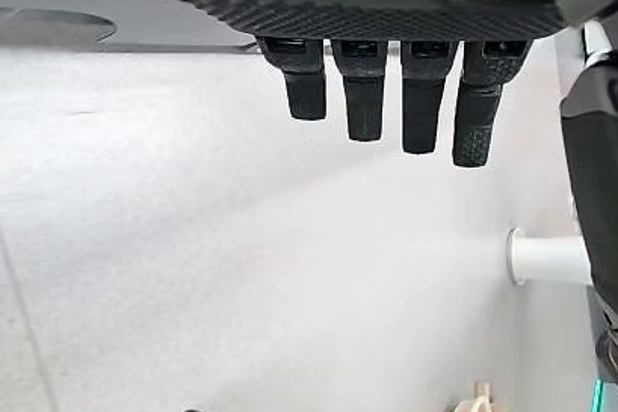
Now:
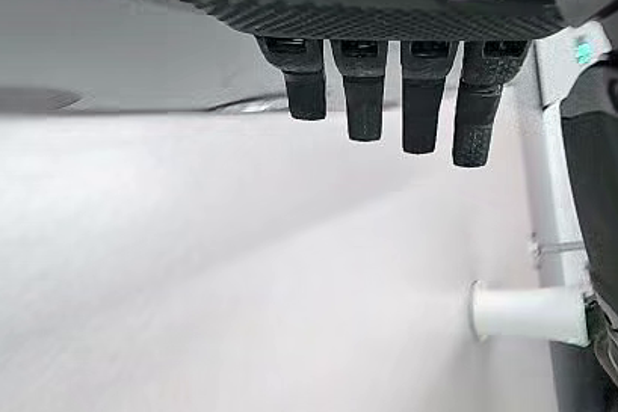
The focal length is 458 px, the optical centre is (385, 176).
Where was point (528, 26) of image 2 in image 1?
on the gripper
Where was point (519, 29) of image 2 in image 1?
on the gripper
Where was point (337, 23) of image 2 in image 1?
on the gripper
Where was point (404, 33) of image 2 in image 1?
on the gripper
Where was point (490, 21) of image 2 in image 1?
on the gripper
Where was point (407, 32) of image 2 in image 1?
on the gripper
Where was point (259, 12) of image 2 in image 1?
on the gripper
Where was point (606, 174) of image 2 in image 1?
on the gripper
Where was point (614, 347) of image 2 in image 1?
on the gripper
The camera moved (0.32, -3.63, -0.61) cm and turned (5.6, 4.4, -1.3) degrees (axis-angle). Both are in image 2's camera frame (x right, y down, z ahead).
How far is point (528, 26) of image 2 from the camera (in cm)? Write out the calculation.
In image 1: it moves with the camera, so can't triangulate
Depth by eye ≈ 7.8 cm
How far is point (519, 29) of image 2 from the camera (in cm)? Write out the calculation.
In image 1: it moves with the camera, so can't triangulate
Depth by eye ≈ 8.0 cm
